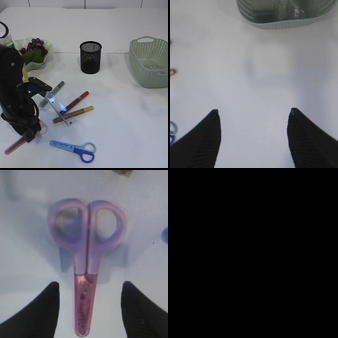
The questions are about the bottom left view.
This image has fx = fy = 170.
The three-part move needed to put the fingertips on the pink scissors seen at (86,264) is 0.1 inches left, 0.6 inches up and 0.8 inches forward.
